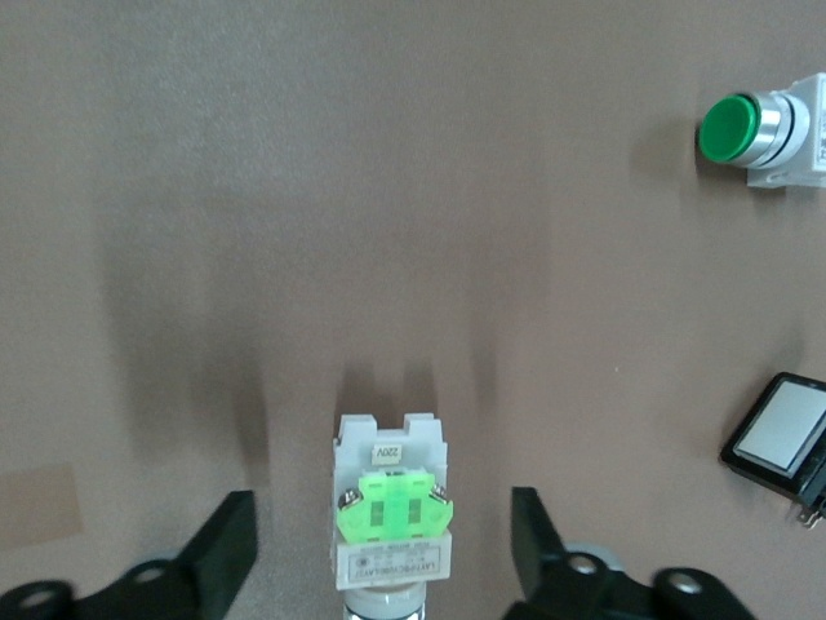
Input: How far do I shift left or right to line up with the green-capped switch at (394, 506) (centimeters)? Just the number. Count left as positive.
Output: -0.3
